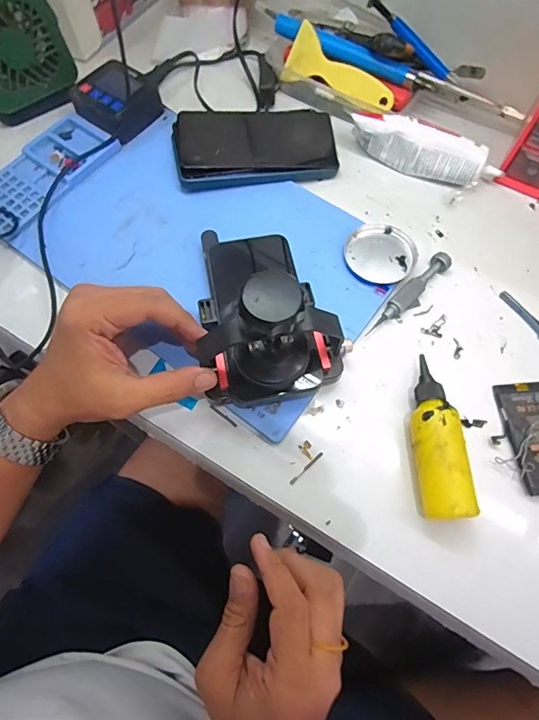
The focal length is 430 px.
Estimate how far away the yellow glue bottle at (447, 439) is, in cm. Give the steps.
Opposite edges: (420, 354), (453, 520)
Actual span across the view ≈ 12.6 cm
Span in pixels = √((453 − 420)² + (520 − 354)²) = 169 px
Depth = focal length × actual span ÷ span in pixels = 430 × 12.6 ÷ 169 = 32.1 cm
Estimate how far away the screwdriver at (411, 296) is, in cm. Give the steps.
Opposite edges: (366, 334), (447, 254)
Actual span across the view ≈ 10.0 cm
Span in pixels = √((447 − 366)² + (334 − 254)²) = 114 px
Depth = focal length × actual span ÷ span in pixels = 430 × 10.0 ÷ 114 = 37.7 cm
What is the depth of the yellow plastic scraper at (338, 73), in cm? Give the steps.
Opposite edges: (298, 33), (391, 110)
Actual span across the view ≈ 12.9 cm
Span in pixels = √((391 − 298)² + (110 − 33)²) = 121 px
Depth = focal length × actual span ÷ span in pixels = 430 × 12.9 ÷ 121 = 45.8 cm
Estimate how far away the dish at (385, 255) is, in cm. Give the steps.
Opposite edges: (343, 255), (418, 255)
Actual span across the view ≈ 6.9 cm
Span in pixels = 418 − 343 = 75 px
Depth = focal length × actual span ÷ span in pixels = 430 × 6.9 ÷ 75 = 39.6 cm
